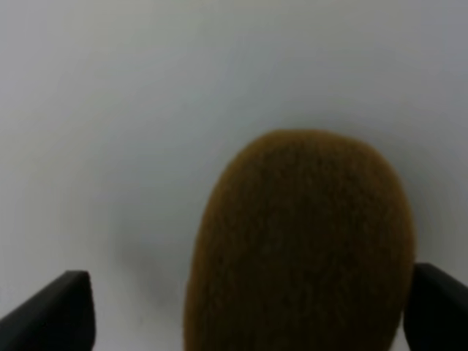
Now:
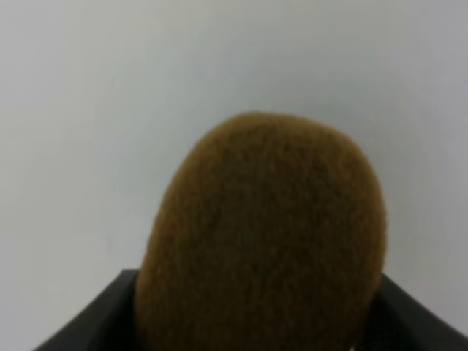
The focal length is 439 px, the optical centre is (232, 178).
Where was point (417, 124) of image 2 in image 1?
out of view
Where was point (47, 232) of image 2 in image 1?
[38, 237]
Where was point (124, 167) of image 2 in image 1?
[131, 158]
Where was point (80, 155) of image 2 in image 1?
[76, 142]
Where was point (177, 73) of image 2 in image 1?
[197, 36]
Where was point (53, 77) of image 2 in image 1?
[40, 42]
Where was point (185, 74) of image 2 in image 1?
[207, 38]
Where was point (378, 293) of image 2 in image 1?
on the gripper
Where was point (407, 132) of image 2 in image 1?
out of view
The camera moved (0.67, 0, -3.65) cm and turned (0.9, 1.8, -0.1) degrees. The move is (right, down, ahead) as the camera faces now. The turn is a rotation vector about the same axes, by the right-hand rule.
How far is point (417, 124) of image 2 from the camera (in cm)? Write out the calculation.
In image 1: out of view, so can't triangulate
Estimated depth ≈ 17.9 cm
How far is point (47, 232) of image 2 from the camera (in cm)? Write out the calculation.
In image 1: (38, 237)
Lens distortion: small
Without the rotation = (38, 237) rotated by (-0.9, -1.8, 0.1) degrees = (21, 245)
Disparity in x = 21 - 47 = -26 px
Pixels from centre = 21 - 232 = -211 px
Depth = (focal length · move right - pixels from centre · move ahead) / disparity = (439 · 0.67 - (-211) · (-3.65)) / (-26) = (294.13 - 770.15) / (-26) = -476.02 / (-26) = 18.3 cm
